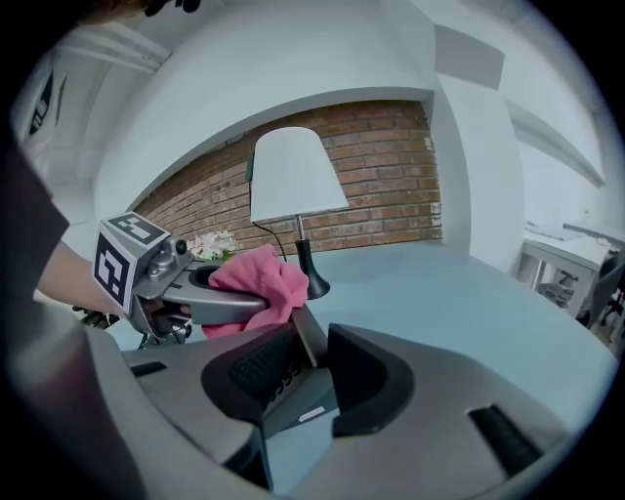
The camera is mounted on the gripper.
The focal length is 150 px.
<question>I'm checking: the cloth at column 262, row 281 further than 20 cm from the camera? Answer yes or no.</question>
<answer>no</answer>
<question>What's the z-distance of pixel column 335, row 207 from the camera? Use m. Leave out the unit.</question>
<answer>0.246</answer>
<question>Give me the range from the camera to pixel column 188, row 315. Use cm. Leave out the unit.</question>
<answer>10.7</answer>
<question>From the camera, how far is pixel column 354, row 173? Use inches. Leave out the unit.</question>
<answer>23.1</answer>
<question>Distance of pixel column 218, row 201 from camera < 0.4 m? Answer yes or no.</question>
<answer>no</answer>
